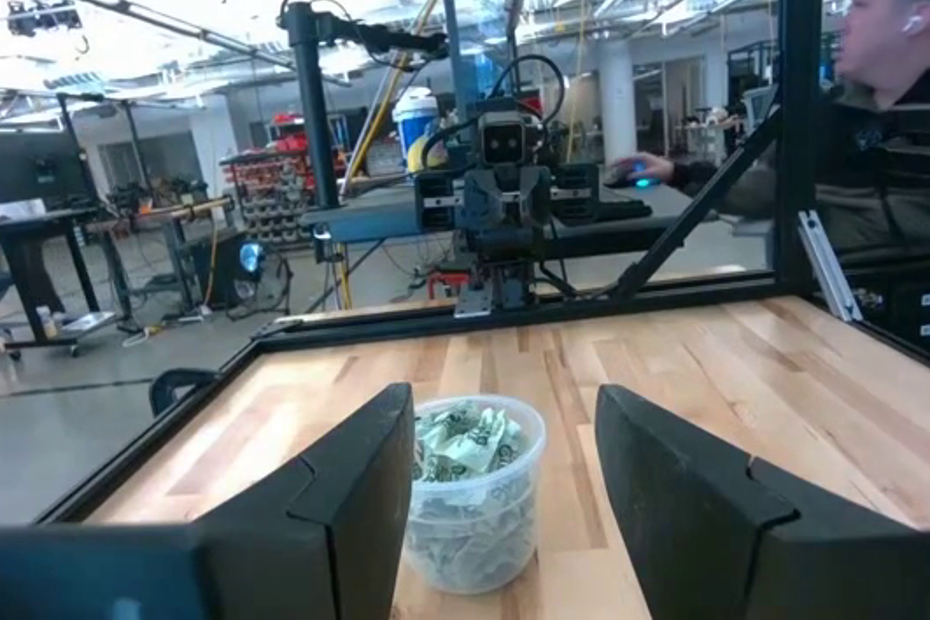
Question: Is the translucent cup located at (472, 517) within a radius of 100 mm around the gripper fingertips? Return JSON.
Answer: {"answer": false}

